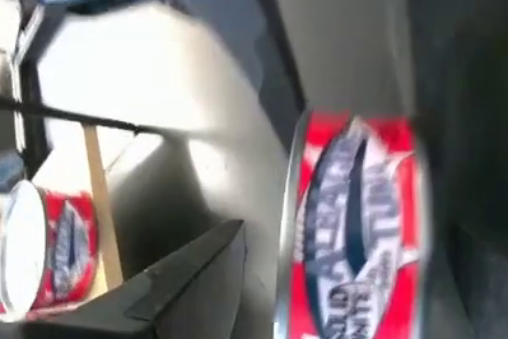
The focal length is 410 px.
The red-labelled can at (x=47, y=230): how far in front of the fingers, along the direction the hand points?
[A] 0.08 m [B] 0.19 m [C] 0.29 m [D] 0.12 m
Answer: D
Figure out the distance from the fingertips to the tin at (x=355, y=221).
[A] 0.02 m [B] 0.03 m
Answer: A
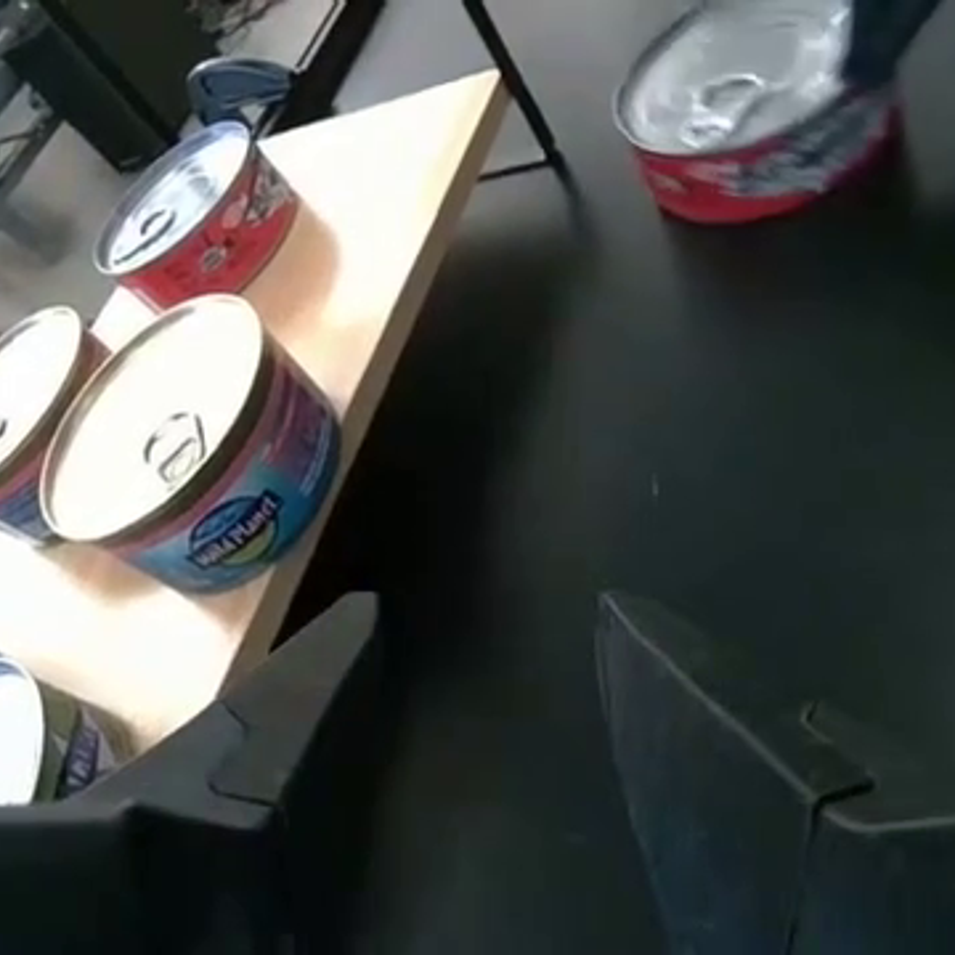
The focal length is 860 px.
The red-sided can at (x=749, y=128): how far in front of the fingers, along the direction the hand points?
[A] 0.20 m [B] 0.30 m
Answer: A
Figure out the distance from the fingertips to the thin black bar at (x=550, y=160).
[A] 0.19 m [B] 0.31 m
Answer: B
